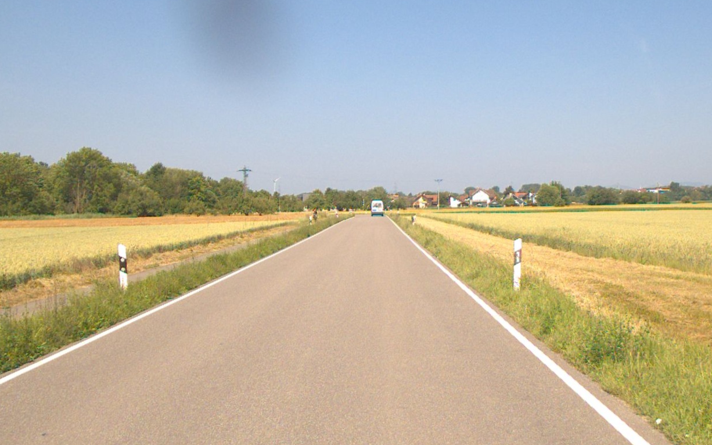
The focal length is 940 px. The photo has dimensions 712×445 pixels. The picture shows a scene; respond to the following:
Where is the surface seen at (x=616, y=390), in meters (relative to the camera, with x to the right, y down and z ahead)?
(2.25, 1.38, 8.02)

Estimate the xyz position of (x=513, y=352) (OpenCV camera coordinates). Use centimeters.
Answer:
(170, 134, 1008)

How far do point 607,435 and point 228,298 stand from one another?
38.6 ft

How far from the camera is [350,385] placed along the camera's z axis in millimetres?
8200

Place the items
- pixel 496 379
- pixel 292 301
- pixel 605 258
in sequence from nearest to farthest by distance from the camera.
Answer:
1. pixel 496 379
2. pixel 292 301
3. pixel 605 258

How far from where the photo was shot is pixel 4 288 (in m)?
23.7

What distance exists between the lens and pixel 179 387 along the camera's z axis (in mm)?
8501

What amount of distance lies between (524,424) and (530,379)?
5.98ft

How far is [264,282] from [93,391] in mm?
12486

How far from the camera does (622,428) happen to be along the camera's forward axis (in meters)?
6.58

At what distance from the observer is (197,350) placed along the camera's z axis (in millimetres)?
10839

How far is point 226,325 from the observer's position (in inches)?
519

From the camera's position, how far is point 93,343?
12.0m

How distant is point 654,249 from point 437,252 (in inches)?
297

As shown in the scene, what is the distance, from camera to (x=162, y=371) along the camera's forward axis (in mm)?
9473

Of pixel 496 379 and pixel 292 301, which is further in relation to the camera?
pixel 292 301

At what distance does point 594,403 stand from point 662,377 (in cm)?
77

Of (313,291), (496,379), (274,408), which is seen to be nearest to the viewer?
(274,408)

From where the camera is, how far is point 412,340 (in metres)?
11.1

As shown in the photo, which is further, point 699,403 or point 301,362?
point 301,362

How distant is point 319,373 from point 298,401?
1.18m

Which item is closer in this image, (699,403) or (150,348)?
(699,403)

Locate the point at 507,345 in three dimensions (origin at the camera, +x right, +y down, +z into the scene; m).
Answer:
(1.74, 1.35, 10.74)
